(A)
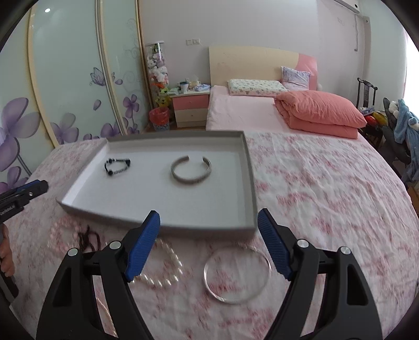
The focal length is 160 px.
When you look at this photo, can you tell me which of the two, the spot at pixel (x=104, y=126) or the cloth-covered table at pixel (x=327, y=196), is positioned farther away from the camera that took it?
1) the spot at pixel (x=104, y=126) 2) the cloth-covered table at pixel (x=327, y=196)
1
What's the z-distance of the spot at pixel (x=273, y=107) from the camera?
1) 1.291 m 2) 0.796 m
1
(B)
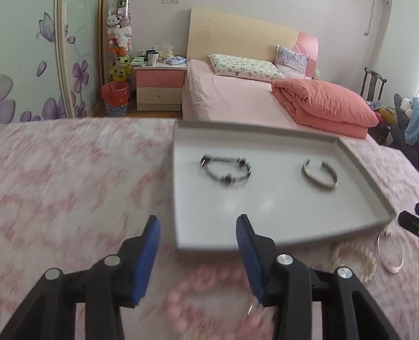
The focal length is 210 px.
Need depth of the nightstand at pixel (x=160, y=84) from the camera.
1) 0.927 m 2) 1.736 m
2
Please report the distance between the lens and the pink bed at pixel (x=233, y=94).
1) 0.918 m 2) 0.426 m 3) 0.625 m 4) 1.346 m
4
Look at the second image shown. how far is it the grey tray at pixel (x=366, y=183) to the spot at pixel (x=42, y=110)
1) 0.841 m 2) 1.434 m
2
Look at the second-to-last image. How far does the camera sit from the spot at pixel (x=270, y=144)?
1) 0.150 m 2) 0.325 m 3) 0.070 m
2
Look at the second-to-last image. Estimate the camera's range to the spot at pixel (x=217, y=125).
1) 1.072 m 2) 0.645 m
1
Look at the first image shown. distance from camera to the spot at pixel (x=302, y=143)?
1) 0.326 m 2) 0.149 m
1
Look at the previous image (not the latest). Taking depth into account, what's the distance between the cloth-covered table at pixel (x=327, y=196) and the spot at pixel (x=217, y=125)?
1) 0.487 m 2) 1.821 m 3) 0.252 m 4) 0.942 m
4
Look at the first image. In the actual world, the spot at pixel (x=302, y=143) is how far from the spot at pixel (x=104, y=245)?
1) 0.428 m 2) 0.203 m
1
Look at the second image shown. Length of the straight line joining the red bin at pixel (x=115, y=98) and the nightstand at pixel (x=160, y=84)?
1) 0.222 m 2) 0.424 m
2
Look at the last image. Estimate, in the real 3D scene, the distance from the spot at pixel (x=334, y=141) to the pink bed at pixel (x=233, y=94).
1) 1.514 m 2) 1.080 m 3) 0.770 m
2
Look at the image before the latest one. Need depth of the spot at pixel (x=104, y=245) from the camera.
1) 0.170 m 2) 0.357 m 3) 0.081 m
1
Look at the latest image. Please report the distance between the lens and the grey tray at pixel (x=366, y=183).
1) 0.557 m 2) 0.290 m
2
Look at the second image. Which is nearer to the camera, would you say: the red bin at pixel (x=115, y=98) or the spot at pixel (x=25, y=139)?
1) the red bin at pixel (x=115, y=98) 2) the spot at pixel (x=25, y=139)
2
